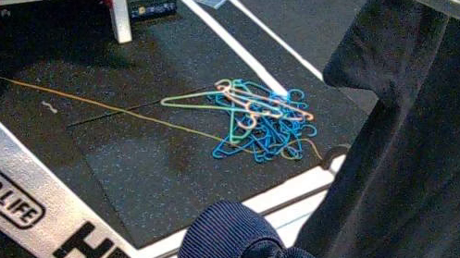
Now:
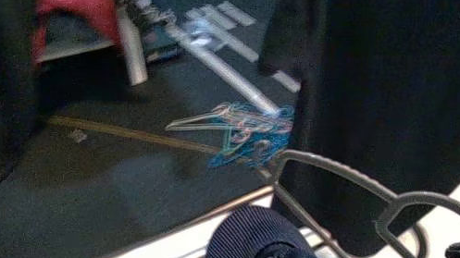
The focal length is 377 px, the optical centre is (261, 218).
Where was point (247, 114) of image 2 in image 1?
[254, 93]
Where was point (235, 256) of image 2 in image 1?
on the gripper
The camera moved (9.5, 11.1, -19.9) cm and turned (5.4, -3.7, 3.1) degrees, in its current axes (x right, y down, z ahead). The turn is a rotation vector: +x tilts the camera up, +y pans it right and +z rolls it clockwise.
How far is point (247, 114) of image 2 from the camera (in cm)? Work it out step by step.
Match in image 1: (254, 93)
Lens distortion: small
Without the rotation = (254, 93) rotated by (-5.4, 3.7, -3.1) degrees = (273, 131)
Parallax in x = 273 - 247 = 26 px
Pixels from centre = 273 - 261 = 12 px
Depth = (focal length * move right - pixels from centre * move ahead) / parallax = (377 * 9.5 - 12 * (-19.9)) / 26 = (3581.5 - (-238.8)) / 26 = 3820.3 / 26 = 146.9 cm
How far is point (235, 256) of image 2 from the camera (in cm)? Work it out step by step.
Match in image 1: it moves with the camera, so can't triangulate
Estimated depth: about 11.5 cm
